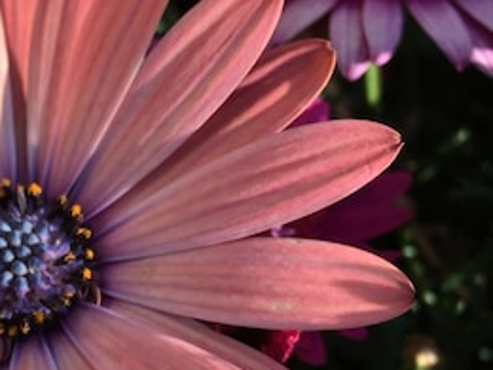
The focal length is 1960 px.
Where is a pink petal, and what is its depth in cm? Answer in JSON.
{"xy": [266, 283], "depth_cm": 16.2}
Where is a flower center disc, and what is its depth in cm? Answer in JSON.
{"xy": [18, 260], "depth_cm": 18.6}
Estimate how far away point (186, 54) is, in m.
0.168
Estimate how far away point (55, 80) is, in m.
0.178
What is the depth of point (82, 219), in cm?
18.7
